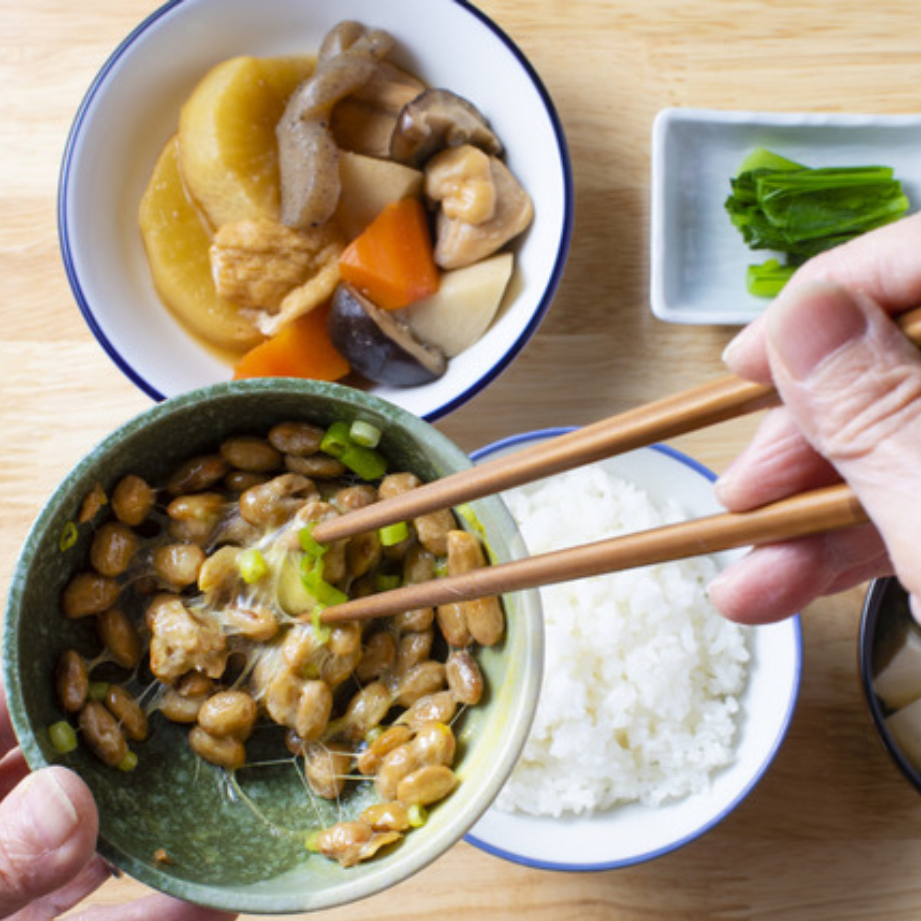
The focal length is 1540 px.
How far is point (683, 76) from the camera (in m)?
0.470
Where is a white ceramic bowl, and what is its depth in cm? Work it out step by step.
Location: (754, 718)
Edge pixels: (621, 864), (711, 477)
Size in pixels = sqrt((711 - 621)^2 + (864 - 477)^2) = 397 px
True size ≈ 10.9 cm
Depth = focal length * true size / size in pixels = 1540 * 10.9 / 397 = 42.3 cm
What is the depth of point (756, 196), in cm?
46.0
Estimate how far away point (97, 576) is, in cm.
36.0
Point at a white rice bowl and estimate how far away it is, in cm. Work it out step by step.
Location: (636, 679)
Edge pixels: (627, 864), (653, 447)
Size in pixels = sqrt((653 - 627)^2 + (864 - 447)^2) = 418 px
True size ≈ 11.6 cm
Depth = focal length * true size / size in pixels = 1540 * 11.6 / 418 = 42.7 cm
